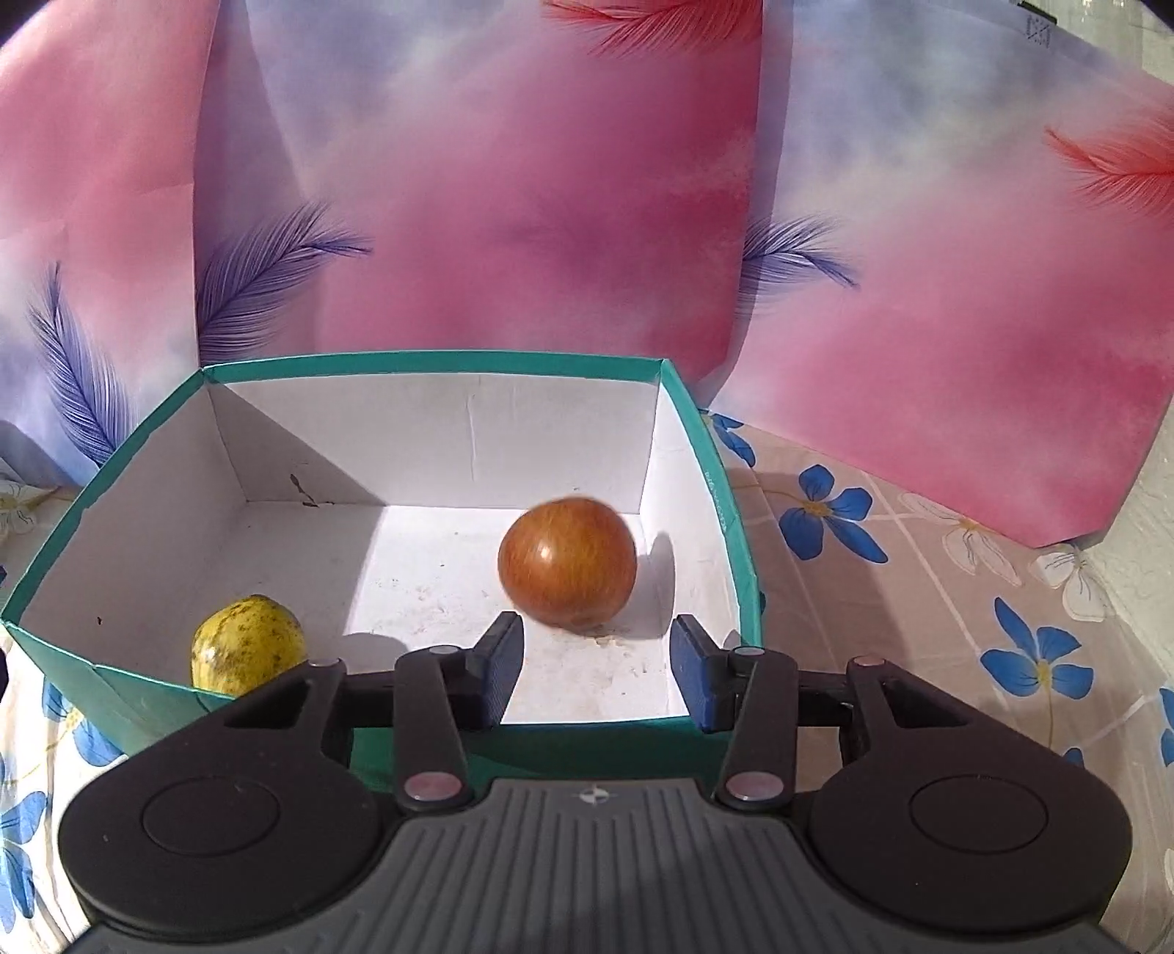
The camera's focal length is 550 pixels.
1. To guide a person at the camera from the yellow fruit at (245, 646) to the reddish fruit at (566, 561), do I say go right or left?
right
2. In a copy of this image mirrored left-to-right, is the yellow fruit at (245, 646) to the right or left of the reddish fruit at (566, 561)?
right
